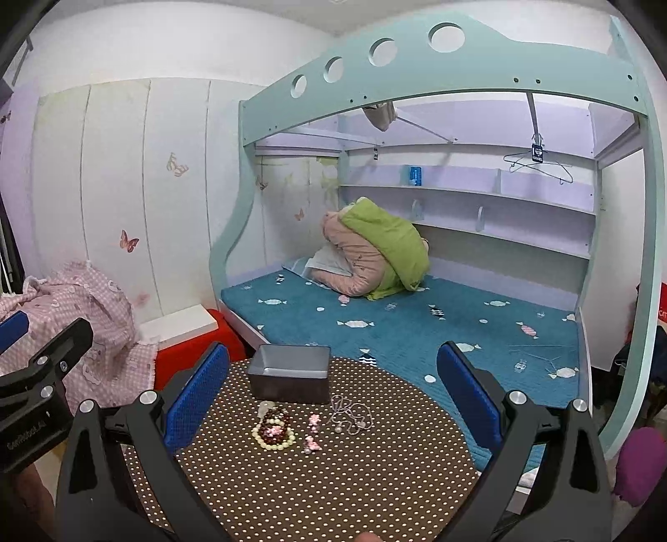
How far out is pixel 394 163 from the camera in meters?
1.743

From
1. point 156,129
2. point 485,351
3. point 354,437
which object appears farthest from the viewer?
point 156,129

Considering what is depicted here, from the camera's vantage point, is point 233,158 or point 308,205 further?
point 308,205

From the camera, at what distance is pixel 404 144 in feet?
5.309

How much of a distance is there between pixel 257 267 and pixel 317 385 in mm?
1463

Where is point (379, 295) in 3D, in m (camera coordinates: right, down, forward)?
(0.264, 0.135, 1.459)

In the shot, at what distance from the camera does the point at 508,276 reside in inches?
52.74

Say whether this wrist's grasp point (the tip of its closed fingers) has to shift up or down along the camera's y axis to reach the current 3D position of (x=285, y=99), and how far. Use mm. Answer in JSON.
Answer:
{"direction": "up", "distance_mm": 870}

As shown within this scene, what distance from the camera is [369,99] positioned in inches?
28.74

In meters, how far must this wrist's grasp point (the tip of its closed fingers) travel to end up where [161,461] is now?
0.100

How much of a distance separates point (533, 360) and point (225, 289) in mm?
1752

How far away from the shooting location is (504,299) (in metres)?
1.337

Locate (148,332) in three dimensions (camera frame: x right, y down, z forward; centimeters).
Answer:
(-103.3, 33.8, 114.5)

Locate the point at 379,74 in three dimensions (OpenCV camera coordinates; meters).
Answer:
(0.156, -0.659, 0.667)

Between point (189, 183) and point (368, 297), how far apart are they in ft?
4.141

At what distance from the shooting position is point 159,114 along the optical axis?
1.023m

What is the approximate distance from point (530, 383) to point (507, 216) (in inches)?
38.32

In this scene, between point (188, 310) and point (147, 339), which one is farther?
point (188, 310)

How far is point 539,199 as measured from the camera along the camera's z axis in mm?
1072

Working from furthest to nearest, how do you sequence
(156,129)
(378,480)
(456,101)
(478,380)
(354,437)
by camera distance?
1. (456,101)
2. (156,129)
3. (354,437)
4. (378,480)
5. (478,380)

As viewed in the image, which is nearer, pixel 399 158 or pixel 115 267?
pixel 115 267

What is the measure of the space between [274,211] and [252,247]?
29.6cm

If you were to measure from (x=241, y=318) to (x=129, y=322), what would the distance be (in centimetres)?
62.4

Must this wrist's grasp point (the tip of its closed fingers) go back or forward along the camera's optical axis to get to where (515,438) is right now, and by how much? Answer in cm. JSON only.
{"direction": "back", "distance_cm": 8.4}

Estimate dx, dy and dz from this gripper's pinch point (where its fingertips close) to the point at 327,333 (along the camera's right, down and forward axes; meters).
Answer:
(-0.026, 0.242, 1.019)

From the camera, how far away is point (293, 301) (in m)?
1.453

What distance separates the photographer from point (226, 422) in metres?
0.369
